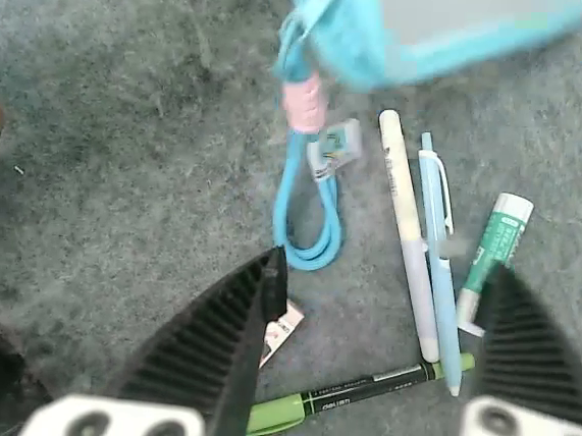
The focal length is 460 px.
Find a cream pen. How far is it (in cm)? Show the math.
Position in the image: (407, 222)
Endpoints: (388, 110), (435, 362)
Size in pixels = √((435 − 388)² + (362 − 110)²) = 256 px
Physical size ≈ 14.4 cm
Distance = focal length × physical size / size in pixels = 460 × 14.4 / 256 = 25.9 cm
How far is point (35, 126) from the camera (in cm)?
22.8
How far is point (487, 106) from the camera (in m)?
0.273
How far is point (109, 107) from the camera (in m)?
0.235
